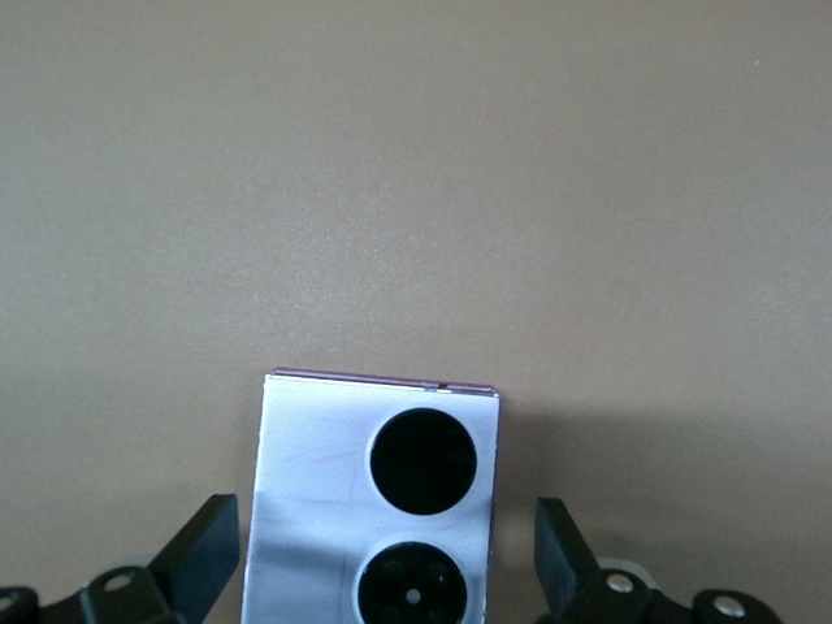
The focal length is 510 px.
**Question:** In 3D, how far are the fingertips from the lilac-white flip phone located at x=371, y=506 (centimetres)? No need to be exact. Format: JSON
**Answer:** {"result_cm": 3}

